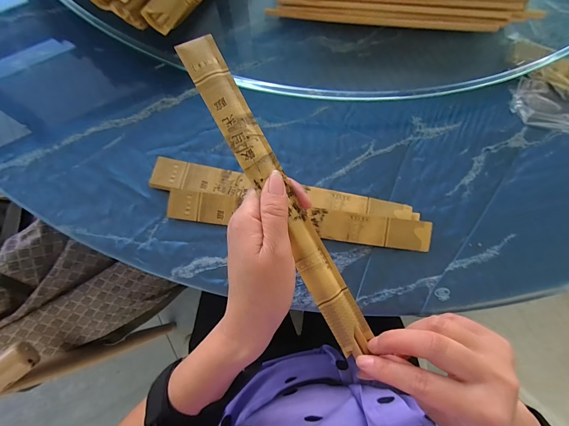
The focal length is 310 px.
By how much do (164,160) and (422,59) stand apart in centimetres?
33.2

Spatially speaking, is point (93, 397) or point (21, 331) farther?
point (93, 397)

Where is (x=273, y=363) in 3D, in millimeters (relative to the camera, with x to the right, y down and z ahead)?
(-15, 210, 426)

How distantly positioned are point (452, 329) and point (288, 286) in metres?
0.115

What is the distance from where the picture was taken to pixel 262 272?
20.3 centimetres

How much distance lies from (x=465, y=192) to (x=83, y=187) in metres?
0.404

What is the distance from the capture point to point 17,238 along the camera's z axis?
48.0cm

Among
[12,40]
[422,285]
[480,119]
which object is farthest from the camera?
[12,40]

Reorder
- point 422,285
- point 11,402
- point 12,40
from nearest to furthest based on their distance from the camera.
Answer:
point 422,285 → point 12,40 → point 11,402

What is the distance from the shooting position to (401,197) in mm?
328

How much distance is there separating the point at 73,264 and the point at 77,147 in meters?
0.258

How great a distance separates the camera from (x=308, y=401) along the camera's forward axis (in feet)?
0.964

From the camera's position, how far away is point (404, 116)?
1.165 feet

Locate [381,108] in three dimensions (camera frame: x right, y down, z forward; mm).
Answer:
(114, -124, 363)

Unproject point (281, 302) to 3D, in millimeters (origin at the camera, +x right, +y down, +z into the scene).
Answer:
(-2, 61, 208)

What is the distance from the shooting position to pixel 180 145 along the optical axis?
1.099ft

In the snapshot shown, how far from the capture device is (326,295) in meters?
0.228

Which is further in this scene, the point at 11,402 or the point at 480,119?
the point at 11,402

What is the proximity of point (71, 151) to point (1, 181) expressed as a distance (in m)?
0.075

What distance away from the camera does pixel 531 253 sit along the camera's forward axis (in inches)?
12.55

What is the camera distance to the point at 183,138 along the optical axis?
1.105 feet

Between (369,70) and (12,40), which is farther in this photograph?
(12,40)

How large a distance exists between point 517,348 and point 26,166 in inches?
32.67
